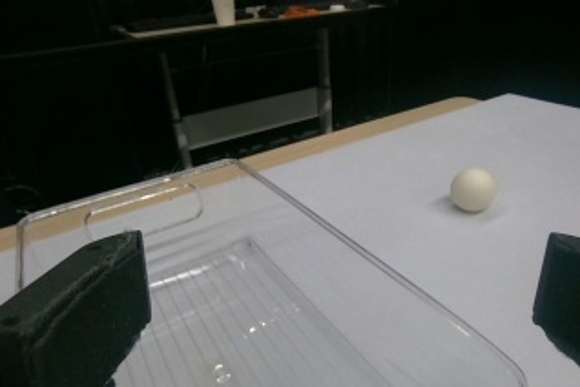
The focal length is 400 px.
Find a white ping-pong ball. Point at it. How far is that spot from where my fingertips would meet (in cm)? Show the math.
Where the fingertips would meet: pixel (340, 245), depth ≈ 11.4 cm
White ping-pong ball: pixel (475, 185), depth ≈ 35.7 cm
Ahead = object depth − fingertip depth = 35.7 − 11.4 = 24.3 cm
Right of the fingertips ≈ 14.3 cm
Down from the fingertips ≈ -3.8 cm
Distance = √(ahead² + right² + down²) = √(24.3² + 14.3² + (-3.8)²) = 28.5 cm
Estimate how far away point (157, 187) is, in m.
0.297
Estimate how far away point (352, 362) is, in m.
0.244
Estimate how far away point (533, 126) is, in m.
0.549
